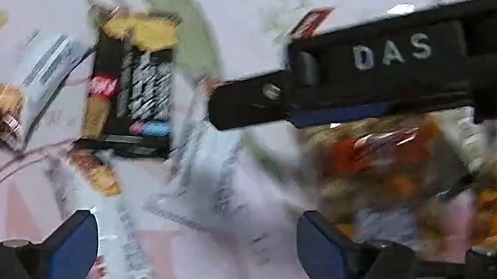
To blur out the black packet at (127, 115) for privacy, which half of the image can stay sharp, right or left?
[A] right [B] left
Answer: A
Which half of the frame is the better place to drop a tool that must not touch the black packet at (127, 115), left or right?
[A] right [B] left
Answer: A
